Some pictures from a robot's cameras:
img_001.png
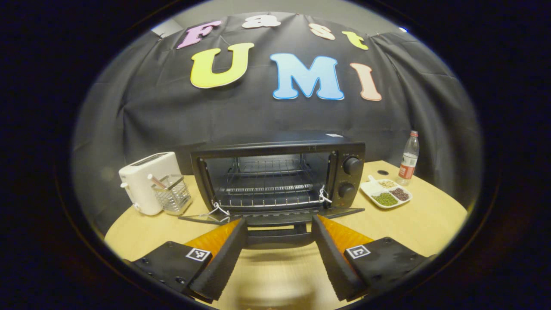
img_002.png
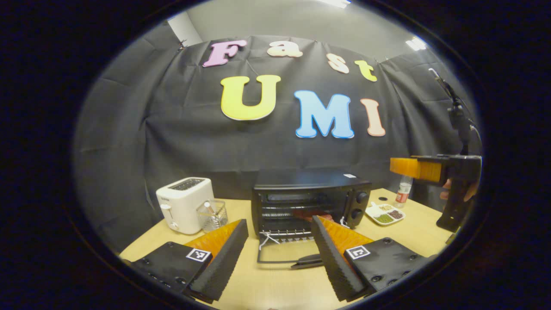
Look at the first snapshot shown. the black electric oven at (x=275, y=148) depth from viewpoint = 24 cm
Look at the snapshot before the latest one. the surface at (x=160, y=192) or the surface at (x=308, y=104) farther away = the surface at (x=308, y=104)
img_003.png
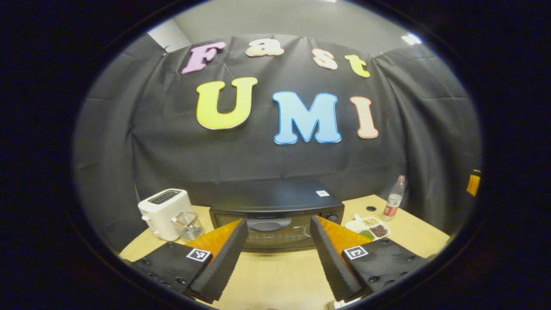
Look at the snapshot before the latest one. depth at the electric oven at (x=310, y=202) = 55 cm
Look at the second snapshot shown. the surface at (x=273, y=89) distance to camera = 70 cm
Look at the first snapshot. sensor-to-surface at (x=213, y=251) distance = 7 cm
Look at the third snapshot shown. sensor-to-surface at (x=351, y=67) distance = 71 cm
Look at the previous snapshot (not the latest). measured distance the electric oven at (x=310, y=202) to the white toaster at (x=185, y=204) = 48 cm
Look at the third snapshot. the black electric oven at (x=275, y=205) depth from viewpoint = 34 cm
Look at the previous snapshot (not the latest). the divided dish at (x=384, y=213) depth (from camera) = 40 cm
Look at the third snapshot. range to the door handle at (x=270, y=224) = 28 cm
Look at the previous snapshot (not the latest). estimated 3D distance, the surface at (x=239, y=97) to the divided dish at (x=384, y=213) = 97 cm
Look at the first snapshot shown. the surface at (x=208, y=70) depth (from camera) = 49 cm
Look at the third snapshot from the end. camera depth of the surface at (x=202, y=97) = 52 cm
